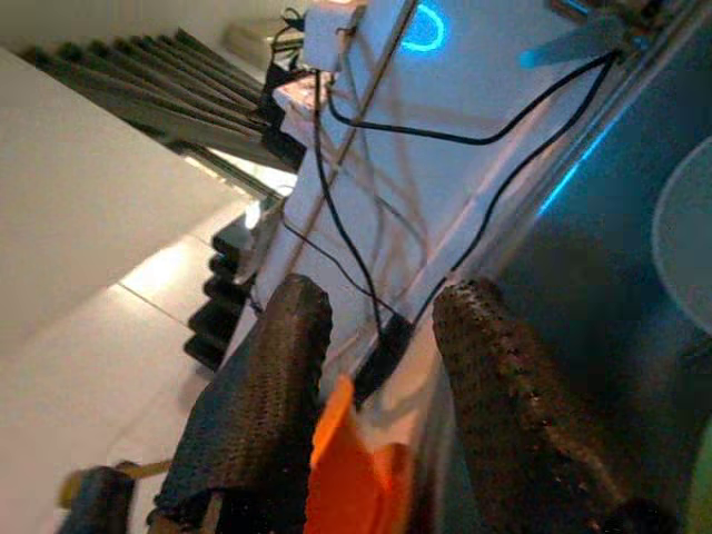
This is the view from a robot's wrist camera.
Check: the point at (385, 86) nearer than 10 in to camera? no
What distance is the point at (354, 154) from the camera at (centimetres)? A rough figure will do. about 54 cm
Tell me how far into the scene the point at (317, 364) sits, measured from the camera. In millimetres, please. about 74 mm
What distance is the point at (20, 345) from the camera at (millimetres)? about 913 mm
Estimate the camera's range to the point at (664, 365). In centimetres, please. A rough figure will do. about 38 cm
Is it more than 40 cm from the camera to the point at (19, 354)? yes
